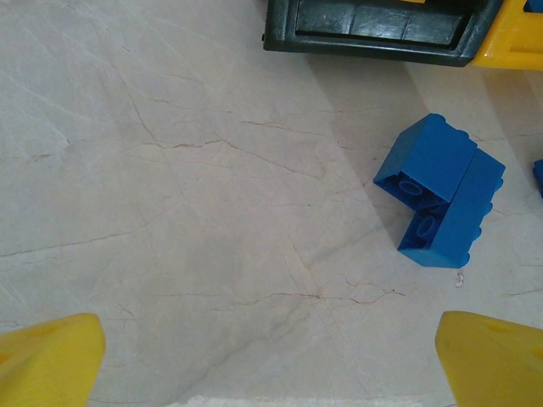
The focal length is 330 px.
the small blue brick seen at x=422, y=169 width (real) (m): 0.041
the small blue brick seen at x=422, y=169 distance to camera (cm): 17.1
